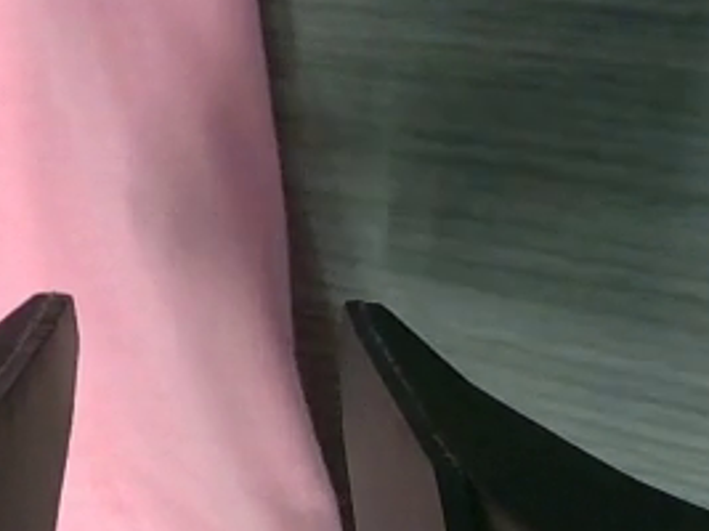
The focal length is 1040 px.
The distance between the camera and the point at (x=702, y=487) comes out to 16.4 centimeters.
The actual distance between the point at (x=699, y=311) and the point at (x=702, y=487) is close to 3.0 centimeters.
The point at (x=99, y=152) and the point at (x=6, y=91) are 2.0 centimeters apart.
